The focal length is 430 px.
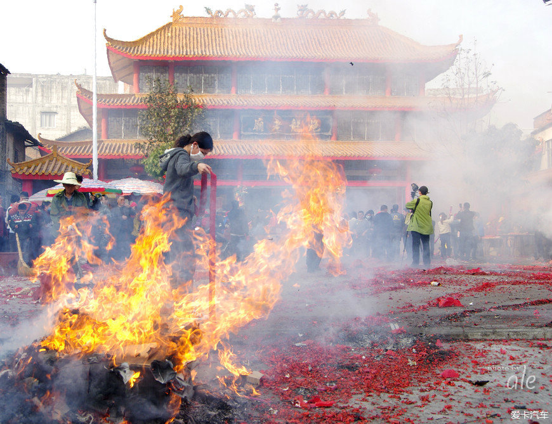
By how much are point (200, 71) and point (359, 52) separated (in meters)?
8.76

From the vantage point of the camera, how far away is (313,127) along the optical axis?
74.8ft

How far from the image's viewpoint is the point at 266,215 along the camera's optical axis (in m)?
17.2

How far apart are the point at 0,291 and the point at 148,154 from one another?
36.4 ft

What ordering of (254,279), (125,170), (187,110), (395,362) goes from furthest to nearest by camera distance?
(125,170) > (187,110) > (254,279) > (395,362)

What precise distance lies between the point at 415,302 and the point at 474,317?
3.25ft

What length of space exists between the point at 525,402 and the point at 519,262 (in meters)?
10.5

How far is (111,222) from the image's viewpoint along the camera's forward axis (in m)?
9.12

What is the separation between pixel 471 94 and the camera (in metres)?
22.5

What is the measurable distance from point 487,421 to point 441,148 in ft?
66.4

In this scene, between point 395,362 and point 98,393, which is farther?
point 395,362

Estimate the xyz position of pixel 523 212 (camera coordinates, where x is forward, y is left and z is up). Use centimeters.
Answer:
(1564, -906, 0)

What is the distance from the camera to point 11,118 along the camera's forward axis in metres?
41.9

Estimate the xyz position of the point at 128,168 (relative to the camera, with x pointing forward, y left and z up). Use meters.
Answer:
(21.47, 7.42, 2.20)

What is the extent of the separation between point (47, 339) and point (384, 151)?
66.5ft

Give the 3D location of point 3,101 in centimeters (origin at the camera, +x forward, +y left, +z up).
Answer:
(2039, 1302, 527)

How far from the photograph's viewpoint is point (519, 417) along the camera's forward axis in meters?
2.64

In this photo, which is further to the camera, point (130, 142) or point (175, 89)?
point (130, 142)

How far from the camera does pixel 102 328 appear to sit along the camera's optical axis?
3176 millimetres

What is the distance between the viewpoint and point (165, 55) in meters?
22.0

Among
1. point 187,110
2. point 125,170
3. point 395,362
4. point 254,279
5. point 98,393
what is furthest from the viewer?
point 125,170

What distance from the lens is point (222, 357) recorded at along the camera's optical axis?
368 cm

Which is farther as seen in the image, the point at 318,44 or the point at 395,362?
the point at 318,44
